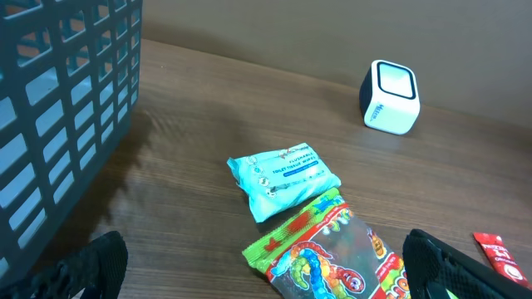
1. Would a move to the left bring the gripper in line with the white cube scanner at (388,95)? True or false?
False
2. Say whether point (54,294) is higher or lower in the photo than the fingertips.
Point (54,294) is lower in the photo.
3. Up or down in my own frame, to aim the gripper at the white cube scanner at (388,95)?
In the gripper's frame, pointing straight at the white cube scanner at (388,95) requires the gripper to move down.
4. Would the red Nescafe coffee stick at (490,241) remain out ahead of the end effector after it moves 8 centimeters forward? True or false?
True
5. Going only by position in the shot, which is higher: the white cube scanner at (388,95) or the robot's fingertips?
In the shot, the white cube scanner at (388,95) appears higher than the robot's fingertips.
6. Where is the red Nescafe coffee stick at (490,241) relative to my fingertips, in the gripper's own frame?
It's 28.0 centimeters to the right, 17.7 centimeters down and 17.9 centimeters forward in the gripper's frame.
